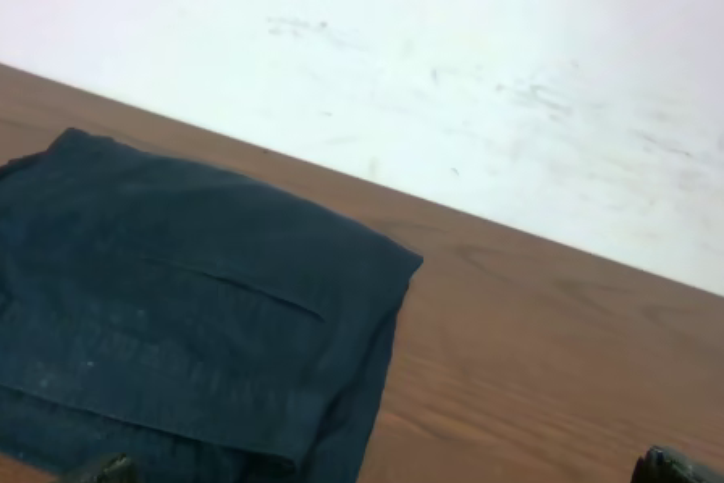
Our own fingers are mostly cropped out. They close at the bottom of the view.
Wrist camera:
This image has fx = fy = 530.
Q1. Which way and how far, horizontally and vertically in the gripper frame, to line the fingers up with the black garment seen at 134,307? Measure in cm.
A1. 13.0 cm to the left, then 5.4 cm down

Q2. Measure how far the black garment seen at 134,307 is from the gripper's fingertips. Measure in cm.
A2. 22.0 cm

